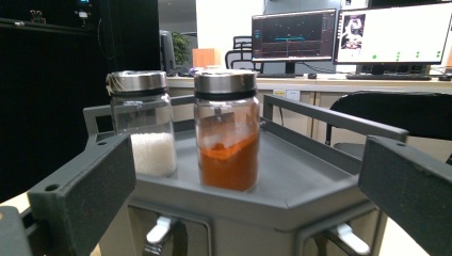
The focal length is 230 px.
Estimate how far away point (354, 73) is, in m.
1.680
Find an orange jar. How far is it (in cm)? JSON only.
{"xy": [227, 132], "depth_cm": 20.5}
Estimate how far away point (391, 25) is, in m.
1.453
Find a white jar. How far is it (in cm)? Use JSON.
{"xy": [144, 125], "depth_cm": 23.4}
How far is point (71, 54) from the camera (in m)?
1.398
